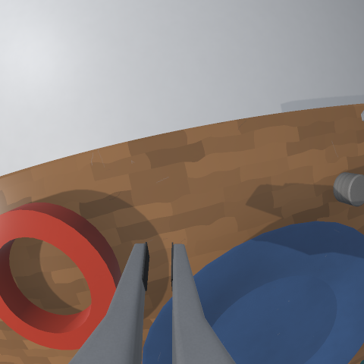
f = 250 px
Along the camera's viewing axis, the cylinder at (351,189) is 15.6 centimetres out.
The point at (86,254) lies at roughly 13.9 centimetres from the camera.
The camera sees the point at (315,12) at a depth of 98.1 centimetres.
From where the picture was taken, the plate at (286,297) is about 18.0 centimetres away.
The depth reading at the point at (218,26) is 95.1 centimetres.
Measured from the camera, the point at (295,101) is 102.6 centimetres away.
